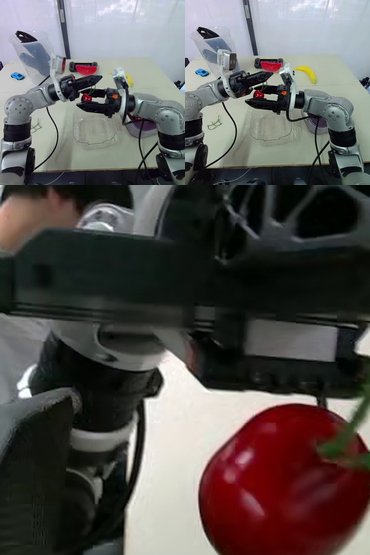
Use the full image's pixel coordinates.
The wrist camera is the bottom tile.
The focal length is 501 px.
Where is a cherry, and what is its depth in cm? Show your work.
Position in the image: (286, 490)
Edges: (232, 438), (340, 546)
Size in the image = √((340 − 232)² + (546 − 438)²) = 153 px
Real size ≈ 2.5 cm
Depth = focal length × real size / size in the image = 501 × 2.5 / 153 = 8.2 cm
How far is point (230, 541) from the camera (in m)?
0.084
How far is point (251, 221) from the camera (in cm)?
7.8
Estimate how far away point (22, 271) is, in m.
0.088
